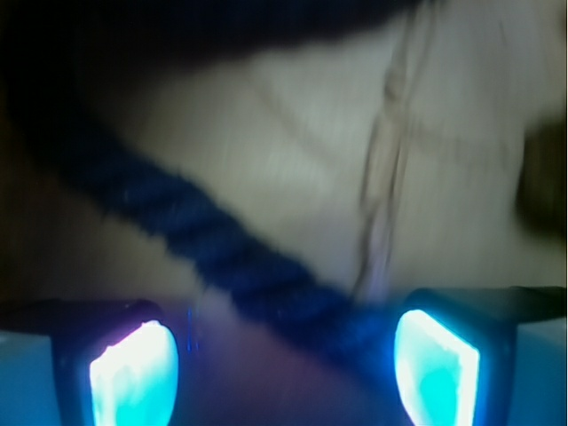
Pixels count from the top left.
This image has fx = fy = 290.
Q1. How far back from the lens is the spot at pixel x=452, y=113?
A1. 9.4 centimetres.

Q2. Does the gap between the lens and the spot at pixel x=417, y=98 exceed 13 centimetres?
A2. No.

Q3. i need the depth for the spot at pixel x=449, y=103
A3. 9.3 centimetres.

Q4. If I drew a straight line from the spot at pixel x=452, y=113 to the spot at pixel x=188, y=77, how long would it be?
A4. 9.1 centimetres.

Q5. dist the spot at pixel x=343, y=159 to the spot at pixel x=449, y=103?
A5. 4.0 centimetres.

Q6. How far does the camera sit from the spot at pixel x=343, y=159?
A6. 9.8 centimetres.

Q7. How far is the spot at pixel x=145, y=63 from me, looking through this camera?
A7. 10.4 centimetres.

Q8. What's the distance from my viewpoint to the spot at pixel x=188, y=77?
A8. 10.3 centimetres.

